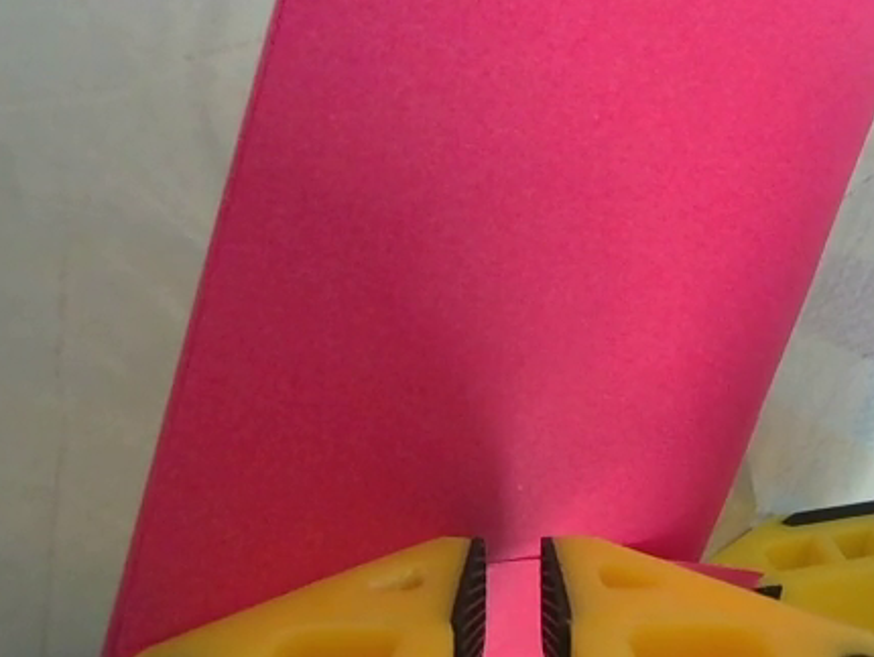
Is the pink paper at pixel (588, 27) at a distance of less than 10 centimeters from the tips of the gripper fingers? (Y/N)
Y
